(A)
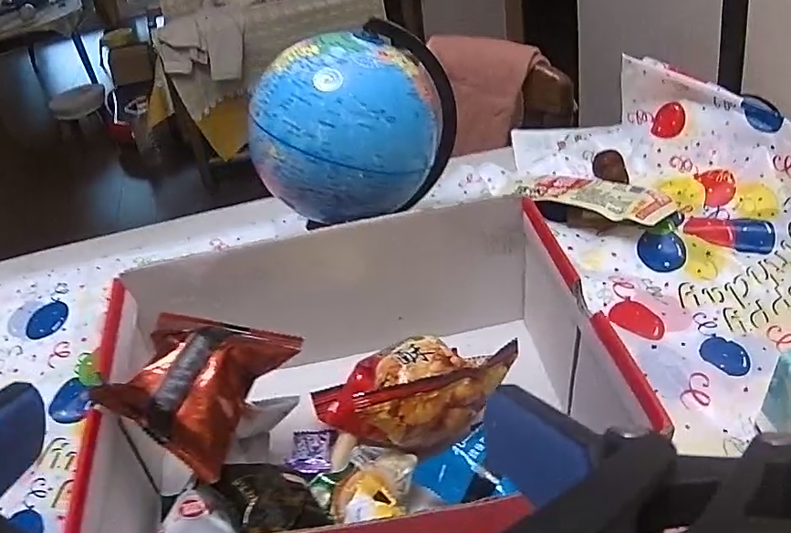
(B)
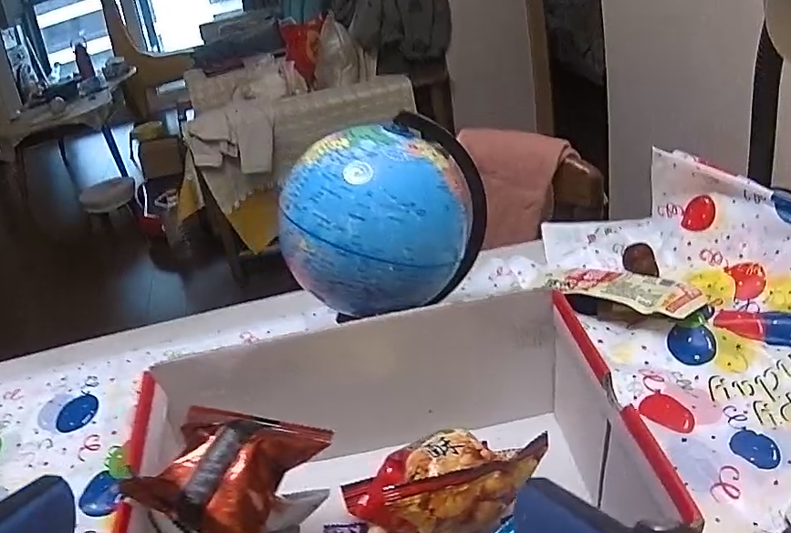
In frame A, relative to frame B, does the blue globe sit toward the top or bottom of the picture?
top

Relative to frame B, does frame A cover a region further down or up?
down

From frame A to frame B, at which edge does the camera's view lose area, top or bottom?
bottom

